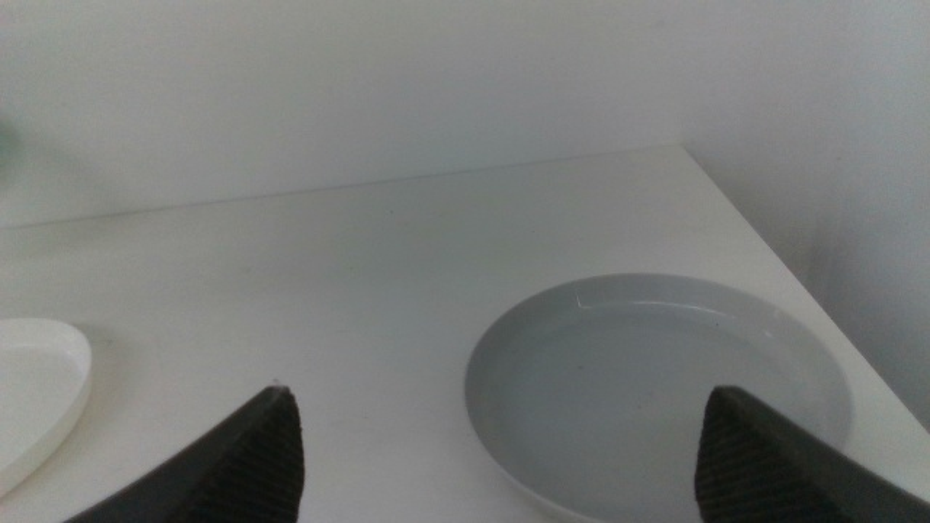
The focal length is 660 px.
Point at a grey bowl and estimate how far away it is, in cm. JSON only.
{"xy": [661, 385], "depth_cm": 35.6}
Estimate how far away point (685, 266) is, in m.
0.46
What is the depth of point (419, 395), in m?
0.37
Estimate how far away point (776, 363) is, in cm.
36.0
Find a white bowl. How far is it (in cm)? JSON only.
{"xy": [35, 392], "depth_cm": 40.5}
